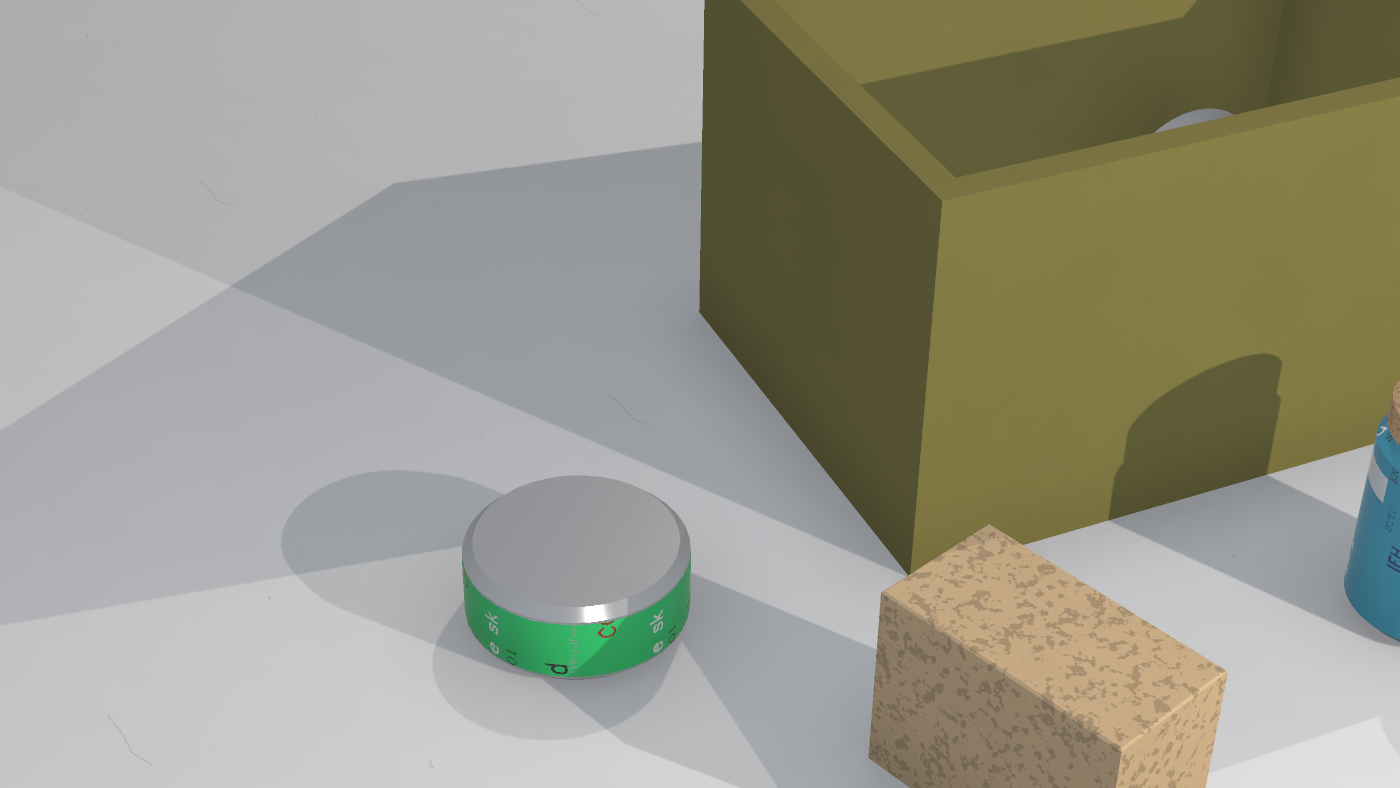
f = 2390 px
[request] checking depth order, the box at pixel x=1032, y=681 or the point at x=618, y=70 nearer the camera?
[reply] The box at pixel x=1032, y=681.
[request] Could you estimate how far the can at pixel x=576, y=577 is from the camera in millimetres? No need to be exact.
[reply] 867 mm.
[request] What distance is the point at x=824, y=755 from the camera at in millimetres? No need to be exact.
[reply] 845 mm.
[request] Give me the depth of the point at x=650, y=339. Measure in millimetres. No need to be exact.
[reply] 1053 mm.
